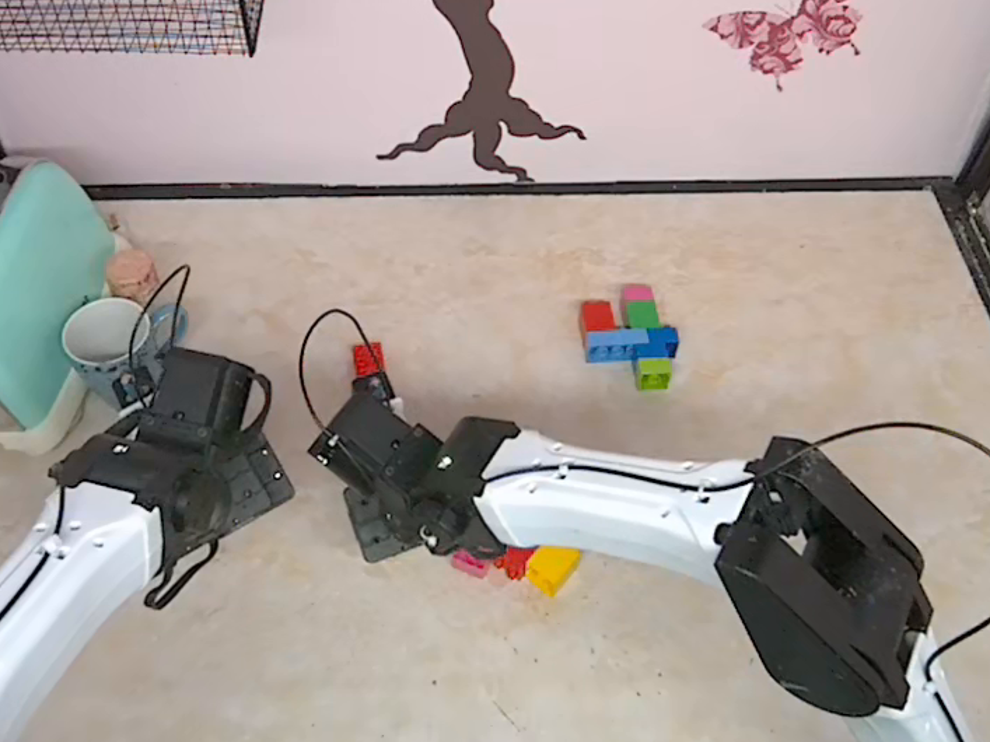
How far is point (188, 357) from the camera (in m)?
0.684
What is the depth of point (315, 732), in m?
0.841
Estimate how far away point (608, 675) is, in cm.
87.1
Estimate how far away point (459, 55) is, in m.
1.143
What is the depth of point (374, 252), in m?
1.177
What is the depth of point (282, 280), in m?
1.154
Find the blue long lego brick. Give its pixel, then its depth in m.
(632, 343), 1.056 m
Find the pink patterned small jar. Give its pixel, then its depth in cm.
(132, 275), 101.1 cm
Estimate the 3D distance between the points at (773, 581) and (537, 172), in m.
0.808
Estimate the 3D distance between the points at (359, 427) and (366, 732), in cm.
29.7
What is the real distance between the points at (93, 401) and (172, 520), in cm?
46.9
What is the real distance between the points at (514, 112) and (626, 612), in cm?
58.7
